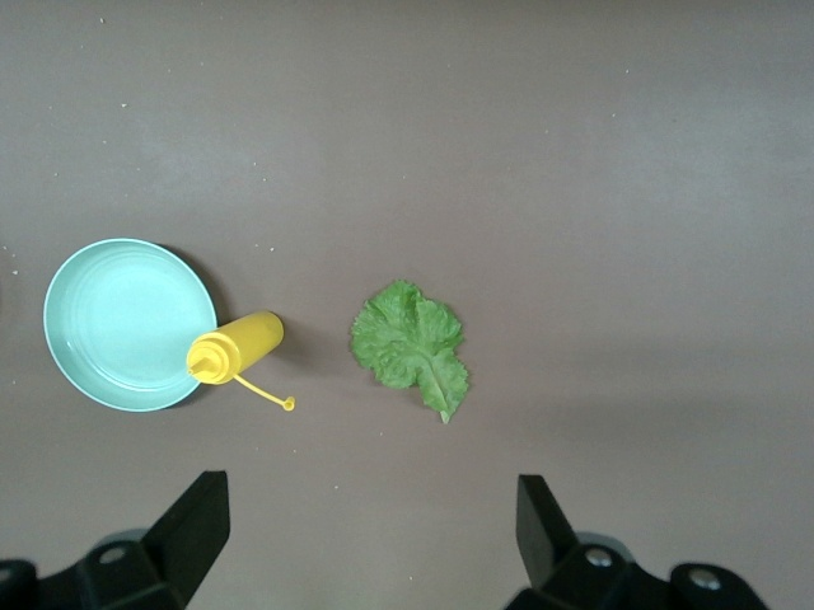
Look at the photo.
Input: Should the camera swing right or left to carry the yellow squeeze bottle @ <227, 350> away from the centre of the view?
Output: Right.
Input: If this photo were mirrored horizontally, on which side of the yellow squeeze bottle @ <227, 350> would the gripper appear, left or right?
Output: Left.
